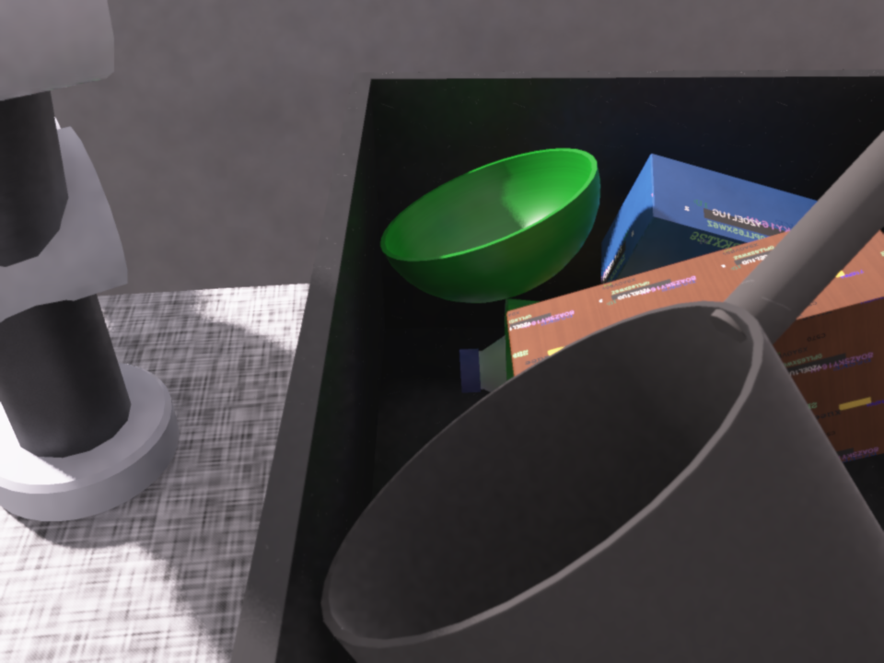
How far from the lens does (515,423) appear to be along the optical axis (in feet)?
1.192

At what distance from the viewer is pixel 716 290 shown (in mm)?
374

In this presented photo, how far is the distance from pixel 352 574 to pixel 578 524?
11.5cm

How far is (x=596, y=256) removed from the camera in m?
0.665

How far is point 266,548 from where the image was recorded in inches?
10.31

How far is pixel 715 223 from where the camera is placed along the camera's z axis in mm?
524

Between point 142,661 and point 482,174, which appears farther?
point 482,174

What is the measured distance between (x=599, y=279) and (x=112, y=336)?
41.1 cm

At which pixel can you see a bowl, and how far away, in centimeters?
(494,216), 57.1 centimeters

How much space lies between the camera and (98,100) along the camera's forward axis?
96.1 cm

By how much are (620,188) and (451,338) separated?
0.183 metres

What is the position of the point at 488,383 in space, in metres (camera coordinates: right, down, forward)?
(0.032, 0.035, 0.566)

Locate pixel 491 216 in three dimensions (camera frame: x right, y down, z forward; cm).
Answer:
(3.4, -7.9, 57.2)

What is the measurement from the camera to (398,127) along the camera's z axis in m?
0.597

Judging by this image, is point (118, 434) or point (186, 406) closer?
point (118, 434)

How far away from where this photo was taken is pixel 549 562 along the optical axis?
37.0 centimetres

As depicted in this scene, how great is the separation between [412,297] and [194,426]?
0.200 metres

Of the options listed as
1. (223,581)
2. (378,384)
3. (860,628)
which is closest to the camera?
(860,628)
